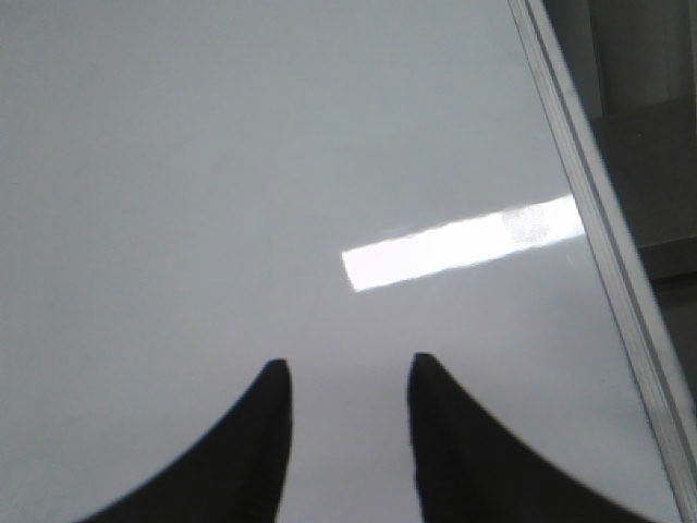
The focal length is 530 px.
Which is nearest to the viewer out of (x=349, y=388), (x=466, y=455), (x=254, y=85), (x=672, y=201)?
(x=466, y=455)

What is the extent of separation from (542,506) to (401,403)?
217 mm

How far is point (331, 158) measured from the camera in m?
0.342

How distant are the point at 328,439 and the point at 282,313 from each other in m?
0.075

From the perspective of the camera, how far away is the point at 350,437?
27.6cm

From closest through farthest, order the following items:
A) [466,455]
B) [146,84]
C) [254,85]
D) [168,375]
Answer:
[466,455] → [168,375] → [254,85] → [146,84]

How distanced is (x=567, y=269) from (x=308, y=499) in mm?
177

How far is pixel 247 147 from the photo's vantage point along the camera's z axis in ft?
1.194

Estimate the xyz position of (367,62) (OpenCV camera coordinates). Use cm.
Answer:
(1.0, -12.7, 36.3)

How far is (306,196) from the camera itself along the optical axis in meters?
0.337

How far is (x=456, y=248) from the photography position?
29.8 cm

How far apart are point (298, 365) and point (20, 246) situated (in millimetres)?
238

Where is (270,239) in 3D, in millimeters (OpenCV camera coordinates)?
(-51, -7, 332)

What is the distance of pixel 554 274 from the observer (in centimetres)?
27.9

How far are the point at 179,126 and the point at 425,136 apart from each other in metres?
0.181

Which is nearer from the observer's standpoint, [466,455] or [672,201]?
[466,455]

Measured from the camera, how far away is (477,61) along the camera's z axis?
1.110 ft

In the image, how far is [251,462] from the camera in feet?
0.246

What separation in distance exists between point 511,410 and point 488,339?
0.036 m

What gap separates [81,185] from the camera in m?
0.393

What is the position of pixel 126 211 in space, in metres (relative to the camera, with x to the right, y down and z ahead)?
(-0.157, -0.026, 0.372)

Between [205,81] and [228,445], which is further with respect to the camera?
[205,81]

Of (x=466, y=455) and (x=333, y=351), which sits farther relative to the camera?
(x=333, y=351)
